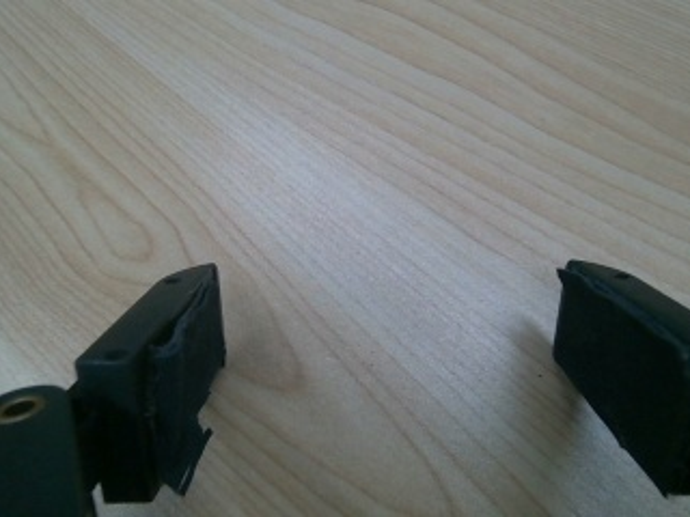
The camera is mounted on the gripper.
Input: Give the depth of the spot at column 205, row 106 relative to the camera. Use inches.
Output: 5.7
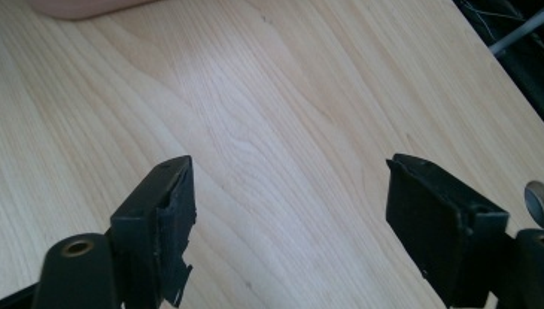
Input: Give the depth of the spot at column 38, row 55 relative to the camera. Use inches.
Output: 7.8
